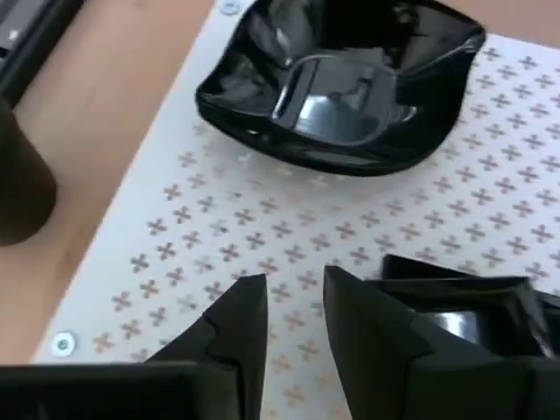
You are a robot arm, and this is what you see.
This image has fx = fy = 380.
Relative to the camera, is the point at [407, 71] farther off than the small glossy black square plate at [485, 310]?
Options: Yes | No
Yes
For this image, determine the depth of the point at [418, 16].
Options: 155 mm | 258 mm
155 mm
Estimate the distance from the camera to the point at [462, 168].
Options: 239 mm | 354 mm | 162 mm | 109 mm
162 mm
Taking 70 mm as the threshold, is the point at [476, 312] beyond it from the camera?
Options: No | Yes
Yes
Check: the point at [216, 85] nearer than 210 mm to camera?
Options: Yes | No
Yes
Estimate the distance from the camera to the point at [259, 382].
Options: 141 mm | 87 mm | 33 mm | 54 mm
87 mm
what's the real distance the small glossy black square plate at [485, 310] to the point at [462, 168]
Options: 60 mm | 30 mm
60 mm
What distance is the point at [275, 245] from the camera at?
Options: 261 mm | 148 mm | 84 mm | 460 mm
148 mm
